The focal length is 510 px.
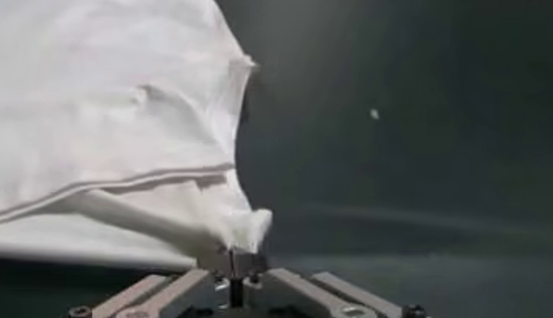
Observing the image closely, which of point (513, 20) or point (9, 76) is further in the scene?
point (513, 20)

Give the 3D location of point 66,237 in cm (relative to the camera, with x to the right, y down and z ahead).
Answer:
(-10.2, 3.8, 23.5)

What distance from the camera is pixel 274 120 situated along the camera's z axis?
1.138 ft

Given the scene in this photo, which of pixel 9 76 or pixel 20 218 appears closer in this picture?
pixel 20 218

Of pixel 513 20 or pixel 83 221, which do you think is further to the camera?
pixel 513 20

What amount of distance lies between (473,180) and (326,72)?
13.8 centimetres

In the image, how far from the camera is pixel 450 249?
281mm

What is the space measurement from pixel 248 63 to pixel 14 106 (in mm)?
168

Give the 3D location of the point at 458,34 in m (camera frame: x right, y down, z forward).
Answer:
(0.169, -0.118, 0.500)

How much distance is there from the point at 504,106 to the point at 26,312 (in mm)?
357

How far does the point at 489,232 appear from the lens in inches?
11.62

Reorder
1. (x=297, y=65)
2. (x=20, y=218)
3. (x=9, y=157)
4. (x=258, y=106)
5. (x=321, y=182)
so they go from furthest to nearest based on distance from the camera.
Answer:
(x=297, y=65) > (x=258, y=106) > (x=321, y=182) > (x=9, y=157) > (x=20, y=218)

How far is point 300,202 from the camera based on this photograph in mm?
289

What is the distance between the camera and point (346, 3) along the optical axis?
52.3 cm

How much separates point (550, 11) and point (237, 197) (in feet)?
1.57

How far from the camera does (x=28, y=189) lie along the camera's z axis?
0.25 metres

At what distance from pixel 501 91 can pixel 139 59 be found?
28.6 centimetres

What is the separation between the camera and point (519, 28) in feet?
1.75

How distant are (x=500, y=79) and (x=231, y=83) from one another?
22.9cm

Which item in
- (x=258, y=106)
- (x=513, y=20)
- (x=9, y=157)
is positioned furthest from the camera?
(x=513, y=20)

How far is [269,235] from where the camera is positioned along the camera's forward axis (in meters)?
0.27

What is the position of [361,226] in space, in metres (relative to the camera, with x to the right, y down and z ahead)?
(0.045, 0.036, 0.282)

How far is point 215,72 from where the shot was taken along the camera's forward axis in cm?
36.8
